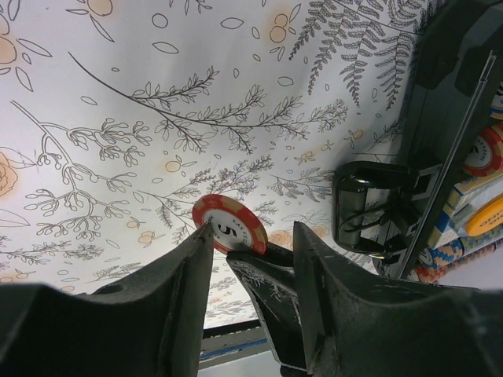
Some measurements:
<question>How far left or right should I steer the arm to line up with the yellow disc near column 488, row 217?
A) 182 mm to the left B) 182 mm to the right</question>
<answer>B</answer>
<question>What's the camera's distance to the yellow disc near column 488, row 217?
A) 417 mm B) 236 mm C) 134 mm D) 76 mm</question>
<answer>B</answer>
